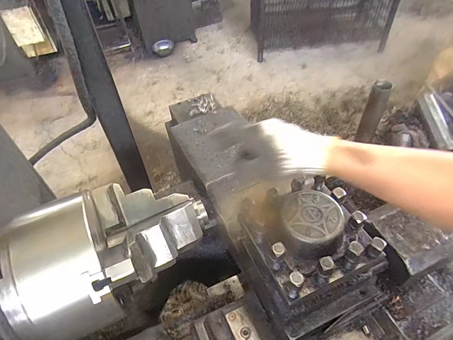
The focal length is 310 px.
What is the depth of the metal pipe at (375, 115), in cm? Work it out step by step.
Endpoints: (384, 79), (363, 142)
Physical size ~ 17.3 cm
Size in pixels = sqrt((384 - 363)**2 + (142 - 79)**2) = 66 px
Depth = focal length * physical size / size in pixels = 310 * 17.3 / 66 = 81.3 cm
